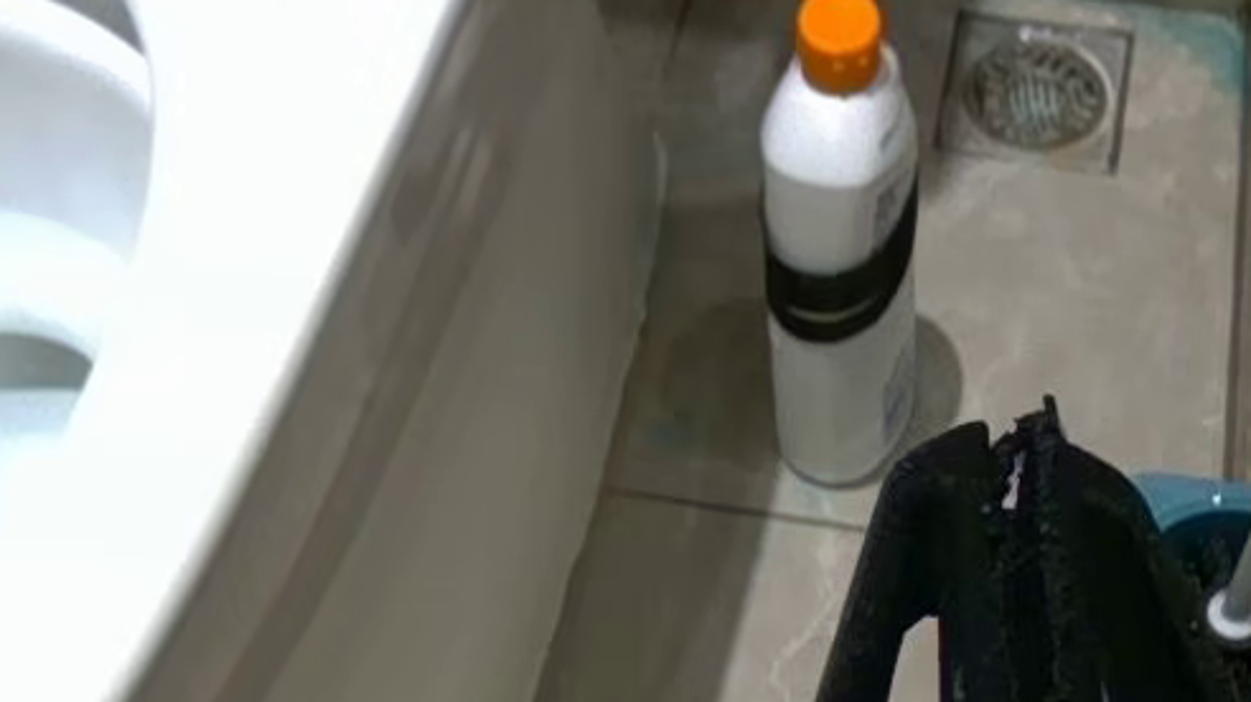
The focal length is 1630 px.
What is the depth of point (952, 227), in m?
0.90
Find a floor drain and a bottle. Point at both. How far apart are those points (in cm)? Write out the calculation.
Floor drain: pixel (1033, 72), depth ≈ 94.6 cm
Bottle: pixel (842, 118), depth ≈ 60.4 cm
Offset across the image ≈ 16.3 cm
Depth offset = 94.6 - 60.4 = 34.2 cm
Total distance = sqrt(offset across the image^2 + depth offset^2) = sqrt(16.3^2 + 34.2^2) = 37.9 cm
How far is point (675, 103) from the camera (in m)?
0.91
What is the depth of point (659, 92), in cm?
91.9
